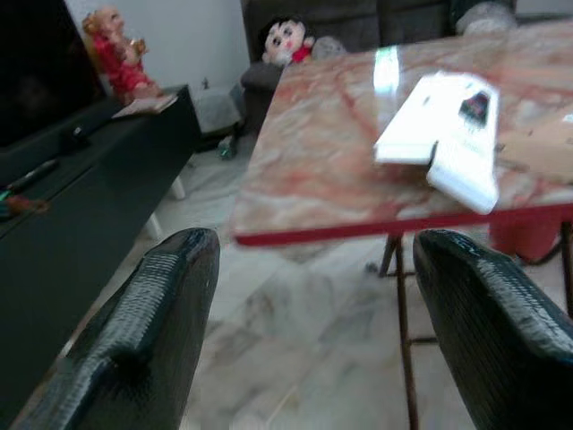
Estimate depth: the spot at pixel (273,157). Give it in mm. 467
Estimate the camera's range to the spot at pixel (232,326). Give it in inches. 45.0
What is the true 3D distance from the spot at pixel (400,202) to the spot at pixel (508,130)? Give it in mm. 201
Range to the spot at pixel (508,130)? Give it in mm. 419
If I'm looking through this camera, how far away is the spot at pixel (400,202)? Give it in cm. 32.6
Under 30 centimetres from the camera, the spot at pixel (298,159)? No.
